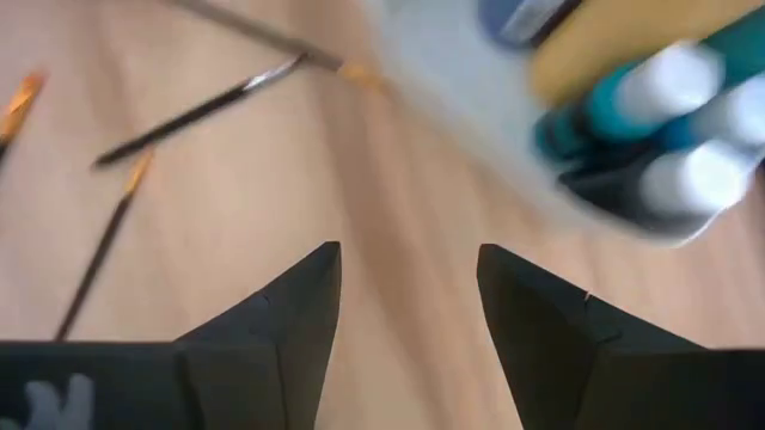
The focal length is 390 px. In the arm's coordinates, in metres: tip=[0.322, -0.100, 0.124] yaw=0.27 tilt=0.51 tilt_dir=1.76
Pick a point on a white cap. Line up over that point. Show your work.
White cap: pixel (673, 83)
Where the gripper would land: (386, 278)
Offset right in the picture ≈ 0.107 m
Offset up in the picture ≈ 0.077 m
Picture right, in the arm's axes = (cos(yaw), sin(yaw)) = (cos(0.27), sin(0.27)) = (0.964, 0.267)
Picture up, in the arm's axes = (-sin(yaw), cos(yaw)) = (-0.267, 0.964)
Move = offset right × picture right + offset up × picture up = 0.107 × (0.964, 0.267) + 0.077 × (-0.267, 0.964) = (0.083, 0.103) m
New position = tip + move = (0.322, -0.100) + (0.083, 0.103) = (0.405, 0.003) m
Distance to move = √(0.083² + 0.103²) = 0.132 m
Lined up before the move (within 0.02 m)? 0.132 ≥ 0.02, so no
